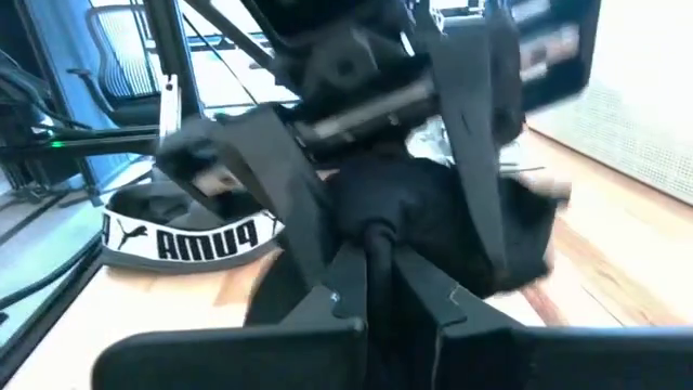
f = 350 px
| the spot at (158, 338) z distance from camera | 0.035 m |
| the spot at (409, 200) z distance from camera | 0.113 m |
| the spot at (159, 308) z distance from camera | 0.248 m |
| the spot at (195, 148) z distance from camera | 0.146 m |
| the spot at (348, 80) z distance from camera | 0.142 m |
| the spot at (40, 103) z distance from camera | 0.529 m |
